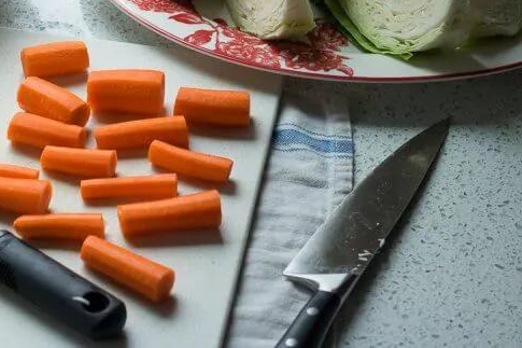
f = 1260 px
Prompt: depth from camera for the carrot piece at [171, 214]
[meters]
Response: Somewhere near 0.88 m.

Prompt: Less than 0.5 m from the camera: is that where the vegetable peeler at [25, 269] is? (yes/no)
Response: no

